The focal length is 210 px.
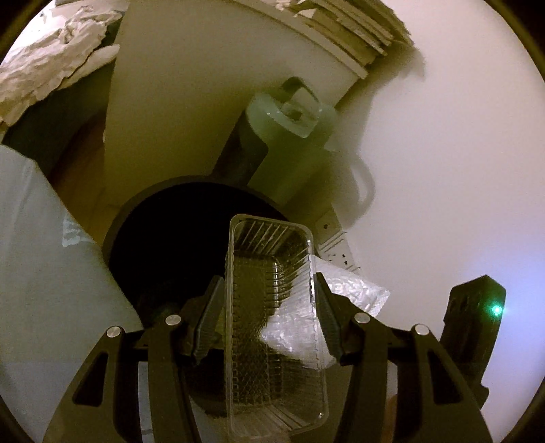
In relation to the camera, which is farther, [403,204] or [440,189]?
[403,204]

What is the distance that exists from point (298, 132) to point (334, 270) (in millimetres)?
226

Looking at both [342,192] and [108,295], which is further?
[342,192]

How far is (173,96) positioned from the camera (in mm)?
376

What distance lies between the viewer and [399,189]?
352 millimetres

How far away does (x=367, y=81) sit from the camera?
419 millimetres

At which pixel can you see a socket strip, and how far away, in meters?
(337, 248), 0.464 meters

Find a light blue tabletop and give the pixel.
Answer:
(41, 272)

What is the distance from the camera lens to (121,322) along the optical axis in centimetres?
8.4

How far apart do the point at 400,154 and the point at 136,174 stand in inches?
27.49

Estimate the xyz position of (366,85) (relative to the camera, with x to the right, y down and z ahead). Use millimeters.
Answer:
(266, -381, 422)

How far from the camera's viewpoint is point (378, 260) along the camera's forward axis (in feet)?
1.217

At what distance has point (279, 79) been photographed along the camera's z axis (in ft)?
1.295

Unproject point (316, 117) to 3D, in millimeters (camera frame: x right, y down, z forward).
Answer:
(78, -174, 293)

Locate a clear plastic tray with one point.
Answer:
(272, 323)

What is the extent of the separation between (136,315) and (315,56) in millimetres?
541

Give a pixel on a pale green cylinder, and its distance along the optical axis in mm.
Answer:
[290,143], 321 mm

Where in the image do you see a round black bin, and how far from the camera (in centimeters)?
[117, 222], 16.2 centimeters

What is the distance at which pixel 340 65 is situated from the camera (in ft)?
1.219

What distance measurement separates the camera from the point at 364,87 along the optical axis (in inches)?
16.80

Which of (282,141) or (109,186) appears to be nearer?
(282,141)

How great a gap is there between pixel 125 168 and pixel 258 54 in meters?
0.482
